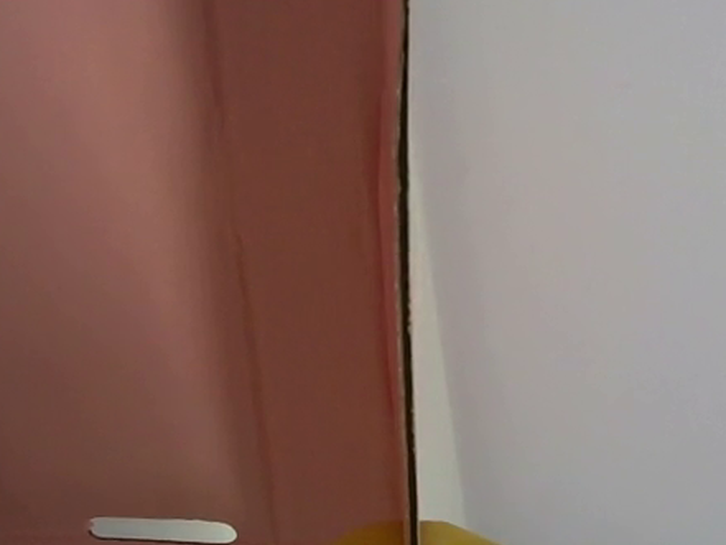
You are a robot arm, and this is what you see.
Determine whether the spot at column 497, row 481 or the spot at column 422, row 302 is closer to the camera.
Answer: spot at column 422, row 302
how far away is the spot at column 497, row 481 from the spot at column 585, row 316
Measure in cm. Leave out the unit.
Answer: 18.8
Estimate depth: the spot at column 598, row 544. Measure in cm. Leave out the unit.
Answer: 57.6
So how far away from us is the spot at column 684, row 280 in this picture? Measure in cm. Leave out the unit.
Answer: 47.6
